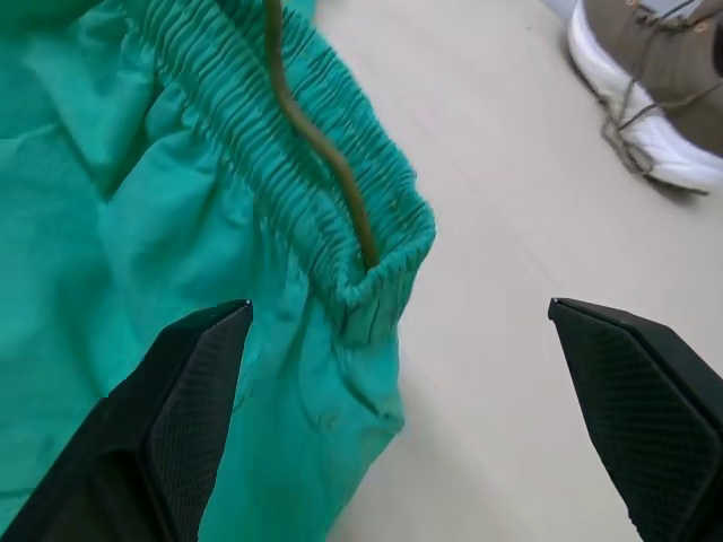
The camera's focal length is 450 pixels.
Operator: Depth estimate for the surface at <407, 226>, please.
Robot: 11.3 cm
Operator: Is the surface at <583, 105> out past 30 cm from the camera?
Robot: yes
Operator: How far would I have to move to get from the surface at <407, 226> to the surface at <255, 153> in a straight line?
Robot: 4.6 cm
Operator: How far off is the surface at <583, 105> from the surface at <609, 67>?
Robot: 5.3 cm
